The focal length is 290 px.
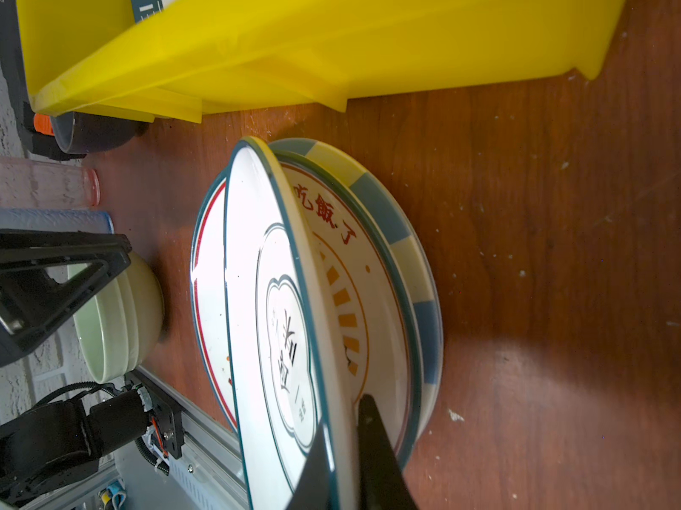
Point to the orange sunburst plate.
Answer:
(346, 309)

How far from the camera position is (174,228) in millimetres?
327

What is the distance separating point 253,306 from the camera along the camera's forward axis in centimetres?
19.3

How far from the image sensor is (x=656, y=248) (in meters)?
0.092

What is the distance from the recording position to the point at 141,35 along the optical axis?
9.1 cm

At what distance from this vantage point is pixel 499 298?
124 millimetres

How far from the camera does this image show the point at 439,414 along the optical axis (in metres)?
0.150

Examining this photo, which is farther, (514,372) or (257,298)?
(257,298)

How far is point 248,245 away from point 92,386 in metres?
0.431

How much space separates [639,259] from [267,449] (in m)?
0.203

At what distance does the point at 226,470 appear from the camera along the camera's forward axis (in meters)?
0.322

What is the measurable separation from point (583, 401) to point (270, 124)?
0.742 feet

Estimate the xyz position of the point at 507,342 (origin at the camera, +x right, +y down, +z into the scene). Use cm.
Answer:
(7.4, 3.6, 12.5)

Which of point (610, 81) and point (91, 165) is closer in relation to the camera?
point (610, 81)

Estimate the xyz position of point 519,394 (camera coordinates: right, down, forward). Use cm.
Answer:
(7.9, 5.7, 12.5)

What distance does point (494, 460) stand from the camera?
135 millimetres

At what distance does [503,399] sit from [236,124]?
247 millimetres

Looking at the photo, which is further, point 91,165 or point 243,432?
point 91,165
